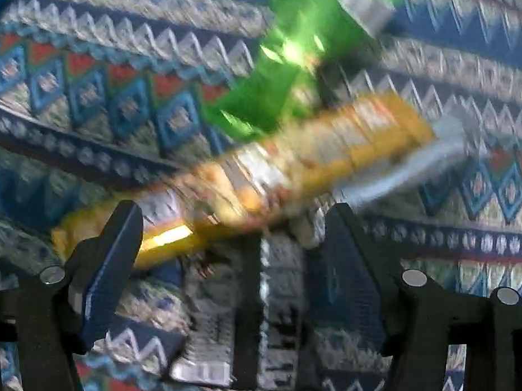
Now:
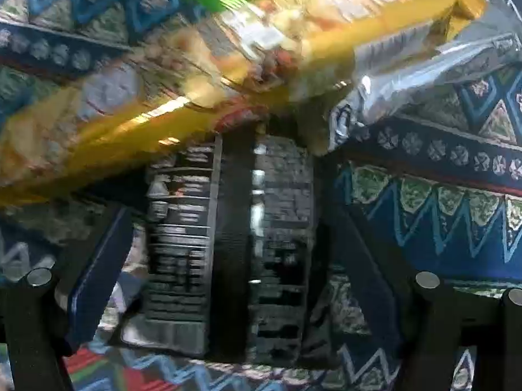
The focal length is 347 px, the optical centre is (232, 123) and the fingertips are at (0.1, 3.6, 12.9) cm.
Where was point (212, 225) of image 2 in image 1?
[233, 298]
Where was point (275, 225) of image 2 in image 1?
[276, 297]
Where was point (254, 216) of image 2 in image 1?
[262, 290]
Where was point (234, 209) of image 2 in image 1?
[247, 285]
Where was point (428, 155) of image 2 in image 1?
[392, 238]
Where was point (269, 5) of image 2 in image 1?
[272, 147]
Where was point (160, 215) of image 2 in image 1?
[195, 291]
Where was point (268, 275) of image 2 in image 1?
[272, 330]
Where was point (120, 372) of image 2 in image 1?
out of view
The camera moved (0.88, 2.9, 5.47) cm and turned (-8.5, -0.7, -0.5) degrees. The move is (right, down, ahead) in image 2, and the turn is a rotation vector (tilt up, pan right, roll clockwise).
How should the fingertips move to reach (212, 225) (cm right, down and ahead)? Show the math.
Match in image 1: (233, 298)
Lens distortion: significant, but it mostly cancels in the depth
Without the rotation = (233, 298) rotated by (8.5, 0.7, 0.5) degrees = (236, 238)
Shift in x = 236 - 212 = 24 px
Pixels from centre = 236 - 232 = 4 px
Depth = (focal length · move right - pixels from centre · move ahead) / shift = (347 · 0.88 - 4 · 5.47) / 24 = (305.36 - 21.88) / 24 = 283.48 / 24 = 11.8 cm
Right of the camera = (x - centre x) · depth / focal length = (212 - 232) · 11.8 / 347 = -0.7 cm
Down from the camera = (y - centre y) · depth / focal length = (225 - 123) · 11.8 / 347 = 3.5 cm
Offset = (right, down, depth) - fingertips = (-0.7, 3.5, 11.8) - (0.1, 3.6, 12.9) = (-0.8, -0.1, -1.1) cm
Between the fingers? yes
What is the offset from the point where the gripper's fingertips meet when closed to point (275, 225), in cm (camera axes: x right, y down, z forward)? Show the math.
Match in image 1: (276, 297)
Lens distortion: too large to triangulate
Estimated depth ≈ 11.6 cm
Right of the camera ≈ 1.5 cm
Down from the camera ≈ 3.6 cm
Offset = (right, down, depth) - fingertips = (1.5, 3.6, 11.6) - (0.1, 3.6, 12.9) = (1.4, 0.0, -1.3) cm
Between the fingers? yes
